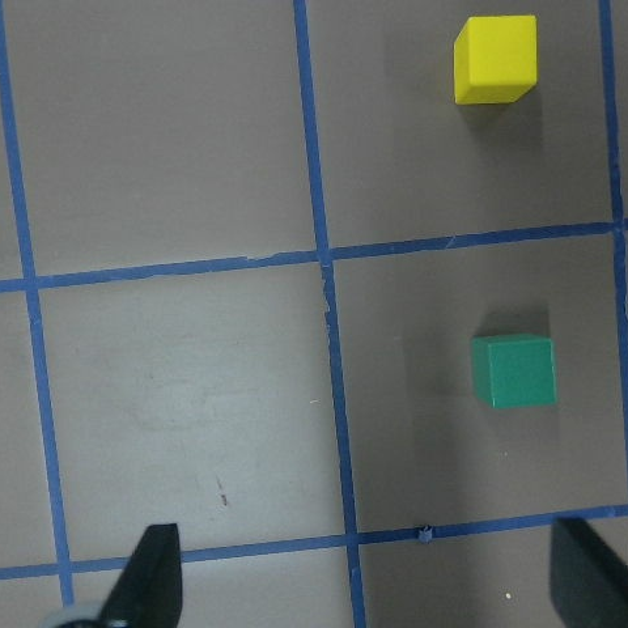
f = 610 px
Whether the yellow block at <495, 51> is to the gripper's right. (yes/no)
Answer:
Yes.
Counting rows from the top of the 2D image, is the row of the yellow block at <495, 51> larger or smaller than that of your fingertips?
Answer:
Smaller.
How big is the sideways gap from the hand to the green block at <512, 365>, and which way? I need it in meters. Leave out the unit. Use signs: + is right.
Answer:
0.132
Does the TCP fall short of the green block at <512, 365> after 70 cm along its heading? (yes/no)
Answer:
No.
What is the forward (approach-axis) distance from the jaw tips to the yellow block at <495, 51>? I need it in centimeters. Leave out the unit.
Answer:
30.1
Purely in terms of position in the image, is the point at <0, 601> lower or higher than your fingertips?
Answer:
Lower.
